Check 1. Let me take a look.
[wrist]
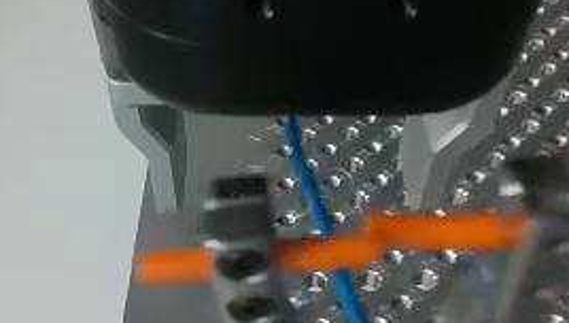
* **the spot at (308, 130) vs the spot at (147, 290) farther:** The spot at (308, 130).
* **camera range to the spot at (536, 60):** 33.0 cm.
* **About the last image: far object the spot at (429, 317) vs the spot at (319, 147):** The spot at (319, 147).
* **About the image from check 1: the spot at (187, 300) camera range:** 23.9 cm.
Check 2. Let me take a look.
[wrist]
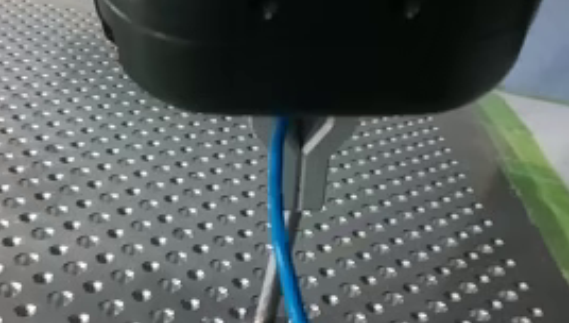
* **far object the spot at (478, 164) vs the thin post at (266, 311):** The spot at (478, 164).
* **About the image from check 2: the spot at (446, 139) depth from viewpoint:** 49.7 cm.
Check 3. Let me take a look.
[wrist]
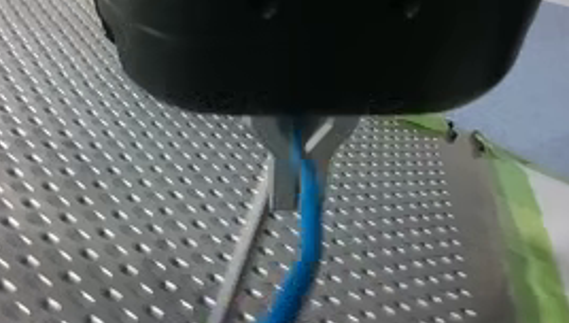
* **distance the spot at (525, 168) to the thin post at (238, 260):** 49.9 cm.
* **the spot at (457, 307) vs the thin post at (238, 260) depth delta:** 12.8 cm.
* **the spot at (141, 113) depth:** 45.8 cm.
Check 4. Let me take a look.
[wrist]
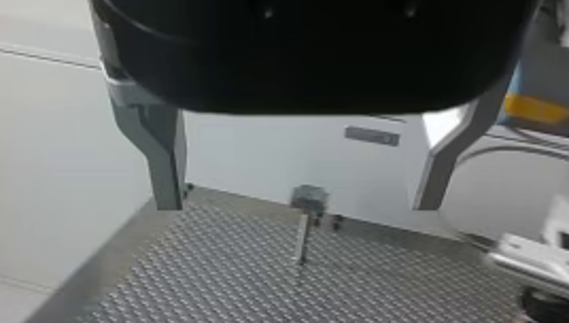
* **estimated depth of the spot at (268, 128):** 146.1 cm.
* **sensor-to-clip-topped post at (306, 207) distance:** 77.9 cm.
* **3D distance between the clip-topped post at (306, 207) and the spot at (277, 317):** 13.5 cm.
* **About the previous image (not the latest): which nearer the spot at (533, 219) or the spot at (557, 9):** The spot at (533, 219).
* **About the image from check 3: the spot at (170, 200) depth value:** 36.9 cm.
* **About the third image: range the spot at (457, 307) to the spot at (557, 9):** 83.4 cm.
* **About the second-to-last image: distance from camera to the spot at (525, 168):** 67.4 cm.
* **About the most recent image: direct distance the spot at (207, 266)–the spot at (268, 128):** 67.8 cm.
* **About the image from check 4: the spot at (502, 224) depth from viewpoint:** 145.0 cm.
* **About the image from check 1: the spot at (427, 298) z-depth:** 23.8 cm.
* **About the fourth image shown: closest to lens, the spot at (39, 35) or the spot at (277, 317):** The spot at (277, 317).
